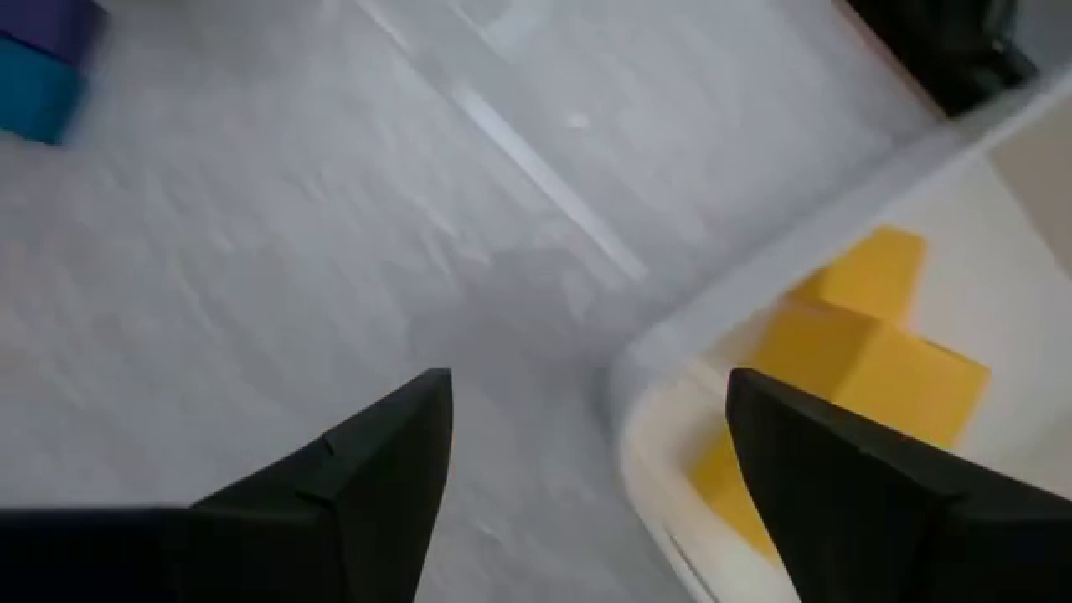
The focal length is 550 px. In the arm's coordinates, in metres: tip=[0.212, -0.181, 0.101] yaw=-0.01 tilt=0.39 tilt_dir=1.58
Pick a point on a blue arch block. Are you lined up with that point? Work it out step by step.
Blue arch block: at (42, 86)
Going straight down, the gripper lands at: (564, 356)
Gap right in the image ≈ -0.190 m
Gap up in the image ≈ 0.099 m
Image right, in the arm's axes = (cos(yaw), sin(yaw)) = (cos(-0.01), sin(-0.01)) = (1.000, -0.010)
Image up, in the arm's axes = (-sin(yaw), cos(yaw)) = (0.010, 1.000)
Move = gap right × image right + gap up × image up = -0.190 × (1.000, -0.010) + 0.099 × (0.010, 1.000) = (-0.189, 0.101) m
New position = tip + move = (0.212, -0.181) + (-0.189, 0.101) = (0.023, -0.080) m
Distance to move = √((-0.189)² + 0.101²) = 0.214 m
Lined up (within 0.02 m)? 0.214 ≥ 0.02, so no
